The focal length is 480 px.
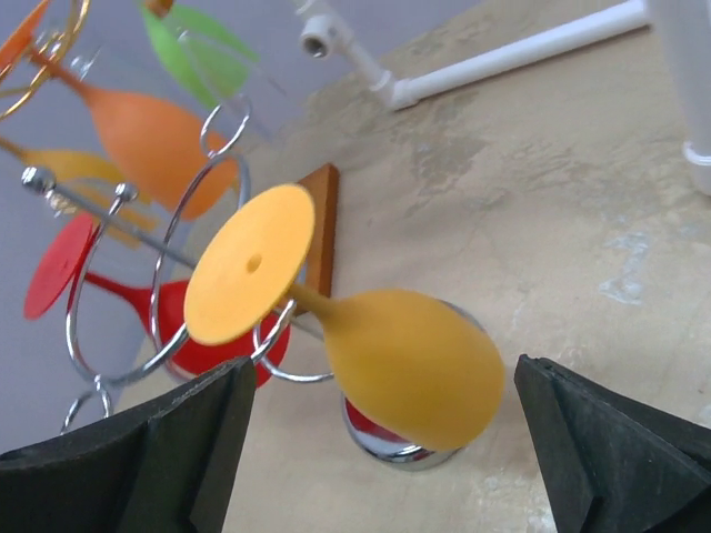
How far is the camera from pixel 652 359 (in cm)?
29.8

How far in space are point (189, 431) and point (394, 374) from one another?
148 mm

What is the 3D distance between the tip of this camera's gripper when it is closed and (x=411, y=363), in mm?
99

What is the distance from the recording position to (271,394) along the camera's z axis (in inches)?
21.19

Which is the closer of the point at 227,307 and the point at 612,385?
the point at 227,307

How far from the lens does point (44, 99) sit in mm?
803

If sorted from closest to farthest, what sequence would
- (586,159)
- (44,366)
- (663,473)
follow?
(663,473), (586,159), (44,366)

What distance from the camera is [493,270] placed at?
1.366 ft

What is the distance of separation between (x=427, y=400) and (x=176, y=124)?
0.291 m

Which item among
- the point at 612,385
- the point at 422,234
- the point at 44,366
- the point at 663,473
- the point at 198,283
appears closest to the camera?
the point at 663,473

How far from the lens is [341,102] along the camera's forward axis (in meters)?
0.758

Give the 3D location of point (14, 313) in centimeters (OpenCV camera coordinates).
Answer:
(-49.1, 6.9, 73.2)

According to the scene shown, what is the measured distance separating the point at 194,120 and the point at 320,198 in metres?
0.238

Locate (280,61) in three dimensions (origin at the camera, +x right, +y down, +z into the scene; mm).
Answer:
(-124, -343, 820)

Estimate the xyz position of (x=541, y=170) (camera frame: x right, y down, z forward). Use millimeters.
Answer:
(172, -88, 432)

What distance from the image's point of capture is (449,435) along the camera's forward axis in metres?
0.273

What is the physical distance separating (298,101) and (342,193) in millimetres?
323

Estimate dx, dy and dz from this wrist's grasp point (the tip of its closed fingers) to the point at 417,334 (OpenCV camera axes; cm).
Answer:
(2.2, -0.2, 10.1)

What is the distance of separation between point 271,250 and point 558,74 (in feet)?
1.355

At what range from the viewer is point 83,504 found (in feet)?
0.230

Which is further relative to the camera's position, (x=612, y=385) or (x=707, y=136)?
(x=612, y=385)

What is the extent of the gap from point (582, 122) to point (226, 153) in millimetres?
318

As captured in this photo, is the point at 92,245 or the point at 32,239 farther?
the point at 32,239

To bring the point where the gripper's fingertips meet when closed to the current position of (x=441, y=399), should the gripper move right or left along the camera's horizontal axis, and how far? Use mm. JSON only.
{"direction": "right", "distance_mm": 37}

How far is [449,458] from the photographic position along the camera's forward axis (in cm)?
36.2

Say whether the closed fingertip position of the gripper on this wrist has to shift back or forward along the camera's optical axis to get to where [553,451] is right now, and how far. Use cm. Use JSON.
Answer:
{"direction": "back", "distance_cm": 2.9}

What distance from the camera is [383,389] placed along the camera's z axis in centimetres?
24.3
